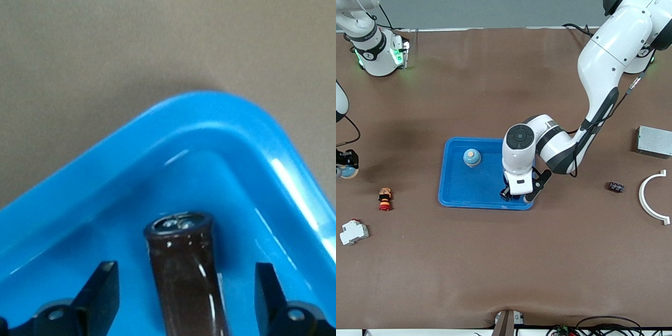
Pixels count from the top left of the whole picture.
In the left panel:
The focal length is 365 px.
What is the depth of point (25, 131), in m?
0.158
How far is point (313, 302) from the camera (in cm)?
17.5
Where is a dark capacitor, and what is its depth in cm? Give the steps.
Location: (189, 294)
Edges: (158, 300), (219, 290)
Apparent size = √((219 - 158)² + (300 - 290)²) = 62 px
Physical size ≈ 2.4 cm
Depth = focal length · physical size / apparent size = 365 · 2.4 / 62 = 14.1 cm
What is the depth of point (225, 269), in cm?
16.9
